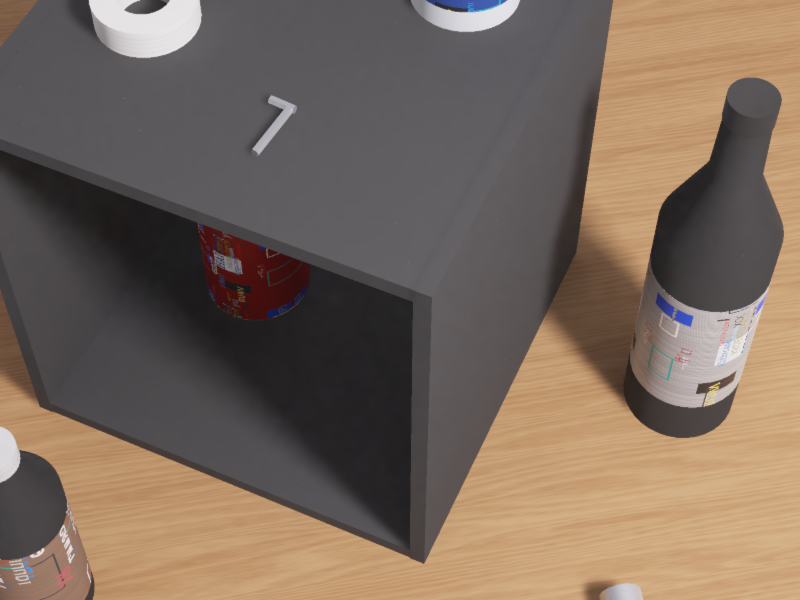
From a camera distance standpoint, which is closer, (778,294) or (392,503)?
(392,503)

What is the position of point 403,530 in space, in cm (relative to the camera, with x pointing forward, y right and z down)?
(107.3, 0.2, 15.0)

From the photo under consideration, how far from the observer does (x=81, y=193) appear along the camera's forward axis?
41.80 inches

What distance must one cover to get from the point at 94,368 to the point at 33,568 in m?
0.210

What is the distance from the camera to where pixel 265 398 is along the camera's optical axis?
1.131m

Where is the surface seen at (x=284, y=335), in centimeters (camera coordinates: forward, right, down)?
(116.1, -8.1, 2.5)

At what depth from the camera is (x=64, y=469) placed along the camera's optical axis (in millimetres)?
1110

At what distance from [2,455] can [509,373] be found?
367mm

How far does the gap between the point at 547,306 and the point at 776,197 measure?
20.9 cm

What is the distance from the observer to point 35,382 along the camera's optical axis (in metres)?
1.111

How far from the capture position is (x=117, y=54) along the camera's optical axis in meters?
0.924

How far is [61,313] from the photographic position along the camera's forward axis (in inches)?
43.13

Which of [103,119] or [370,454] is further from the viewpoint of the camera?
[370,454]

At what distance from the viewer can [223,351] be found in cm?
115.3

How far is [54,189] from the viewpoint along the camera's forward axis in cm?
102.5

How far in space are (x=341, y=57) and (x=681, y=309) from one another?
10.43 inches

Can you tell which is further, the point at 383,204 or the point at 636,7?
the point at 636,7

